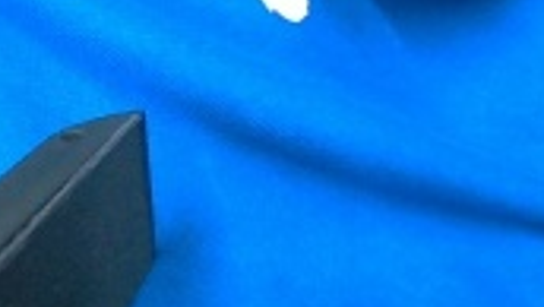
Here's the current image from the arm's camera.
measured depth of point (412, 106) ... 0.095 metres
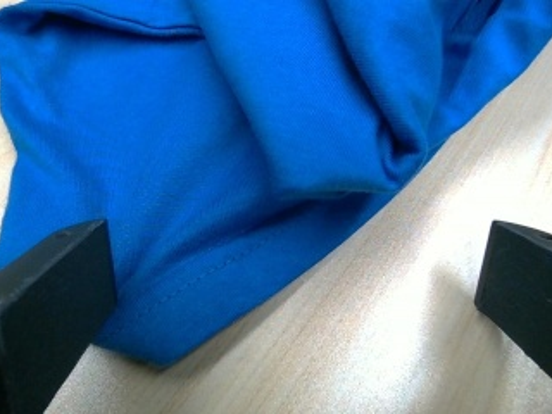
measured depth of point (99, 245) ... 0.075 metres
